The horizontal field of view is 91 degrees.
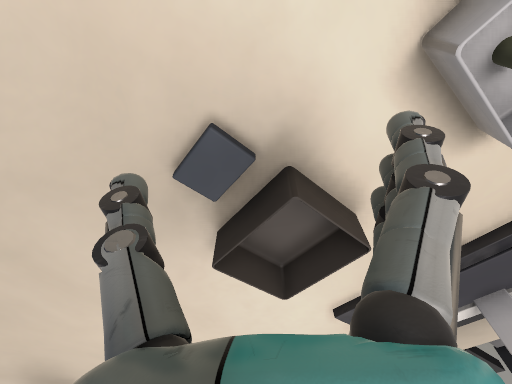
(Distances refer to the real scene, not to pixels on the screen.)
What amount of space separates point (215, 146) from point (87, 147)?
0.470 ft

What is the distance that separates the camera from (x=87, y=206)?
328 mm

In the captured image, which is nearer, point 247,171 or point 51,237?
point 247,171

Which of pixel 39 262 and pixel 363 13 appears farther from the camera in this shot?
pixel 39 262

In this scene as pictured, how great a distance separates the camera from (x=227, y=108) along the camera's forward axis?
0.249 meters

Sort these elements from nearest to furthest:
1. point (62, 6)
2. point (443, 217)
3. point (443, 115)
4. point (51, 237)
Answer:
1. point (443, 217)
2. point (62, 6)
3. point (443, 115)
4. point (51, 237)

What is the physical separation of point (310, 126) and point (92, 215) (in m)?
0.304

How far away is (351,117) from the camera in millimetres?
256

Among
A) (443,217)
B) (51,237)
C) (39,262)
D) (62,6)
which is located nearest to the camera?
(443,217)

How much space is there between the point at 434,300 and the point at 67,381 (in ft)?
3.591

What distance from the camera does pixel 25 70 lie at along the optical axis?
0.227 metres

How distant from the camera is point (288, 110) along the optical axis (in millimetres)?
251

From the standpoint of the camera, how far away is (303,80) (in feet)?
0.765

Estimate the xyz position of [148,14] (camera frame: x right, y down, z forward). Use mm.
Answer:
(-86, -142, 202)

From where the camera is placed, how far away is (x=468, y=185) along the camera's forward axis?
2.47 inches

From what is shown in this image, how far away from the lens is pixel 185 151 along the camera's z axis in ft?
0.914

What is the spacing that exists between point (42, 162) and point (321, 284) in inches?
17.29

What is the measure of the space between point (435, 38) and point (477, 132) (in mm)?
131

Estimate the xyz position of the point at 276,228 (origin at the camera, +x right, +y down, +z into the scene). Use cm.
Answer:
(2.9, 5.1, 35.0)

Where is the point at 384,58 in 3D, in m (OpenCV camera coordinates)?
(0.114, -0.118, 0.222)

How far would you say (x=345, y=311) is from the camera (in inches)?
18.65

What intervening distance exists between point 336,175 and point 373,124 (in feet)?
0.226
